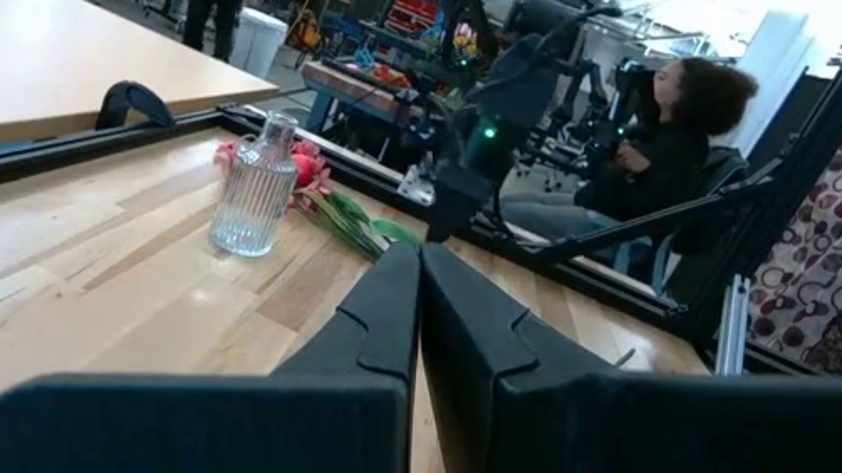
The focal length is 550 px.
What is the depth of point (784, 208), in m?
0.662
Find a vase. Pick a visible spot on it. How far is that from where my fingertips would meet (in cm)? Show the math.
Where the fingertips would meet: at (422, 270), depth ≈ 11.0 cm
Vase: at (252, 188), depth ≈ 48.1 cm
Ahead = object depth − fingertip depth = 48.1 − 11.0 = 37.1 cm
Right of the fingertips ≈ -11.6 cm
Down from the fingertips ≈ -0.7 cm
Total distance = √(ahead² + right² + down²) = √(37.1² + (-11.6)² + (-0.7)²) = 38.9 cm
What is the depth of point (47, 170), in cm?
48.4
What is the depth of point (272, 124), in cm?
49.5
